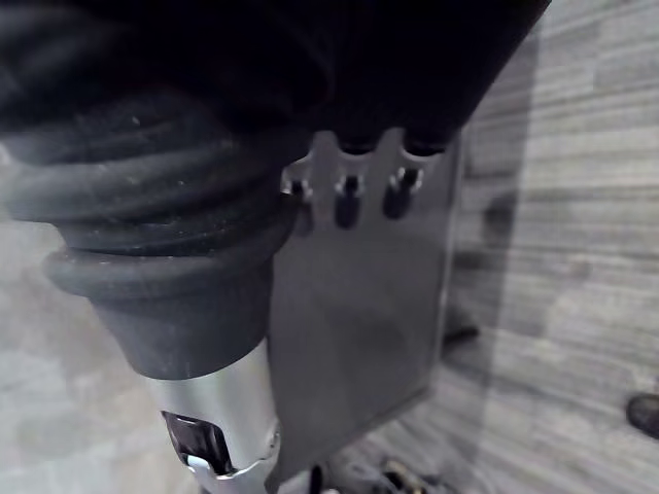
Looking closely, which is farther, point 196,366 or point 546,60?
point 546,60

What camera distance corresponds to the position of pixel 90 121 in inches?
1.60

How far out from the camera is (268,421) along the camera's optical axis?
89mm

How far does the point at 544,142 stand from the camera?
0.486 m

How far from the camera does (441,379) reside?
0.650 metres

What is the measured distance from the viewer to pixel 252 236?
62mm

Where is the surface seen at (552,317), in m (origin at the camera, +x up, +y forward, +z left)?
(-0.097, 0.505, -0.379)

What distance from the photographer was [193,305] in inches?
2.41

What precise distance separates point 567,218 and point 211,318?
0.585 metres

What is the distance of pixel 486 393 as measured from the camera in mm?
585

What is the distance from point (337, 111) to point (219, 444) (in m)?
0.088

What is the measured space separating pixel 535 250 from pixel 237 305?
1.913ft

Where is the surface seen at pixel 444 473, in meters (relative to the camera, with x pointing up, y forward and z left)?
(-0.464, 0.659, -0.262)

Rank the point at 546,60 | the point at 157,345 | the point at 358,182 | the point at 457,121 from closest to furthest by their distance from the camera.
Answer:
the point at 157,345 → the point at 457,121 → the point at 358,182 → the point at 546,60

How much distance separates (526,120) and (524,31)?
549 millimetres

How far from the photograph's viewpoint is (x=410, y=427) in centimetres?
71.7

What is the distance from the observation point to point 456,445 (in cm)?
63.4

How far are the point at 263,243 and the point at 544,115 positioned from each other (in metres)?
0.594

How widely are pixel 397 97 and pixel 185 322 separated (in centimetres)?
6.8

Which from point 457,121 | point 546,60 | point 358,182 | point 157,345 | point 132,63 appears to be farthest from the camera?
point 546,60

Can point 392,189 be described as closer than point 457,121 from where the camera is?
No

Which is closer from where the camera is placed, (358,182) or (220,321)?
(220,321)

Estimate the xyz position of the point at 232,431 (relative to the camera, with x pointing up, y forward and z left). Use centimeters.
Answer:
(-4.5, 8.0, 2.3)
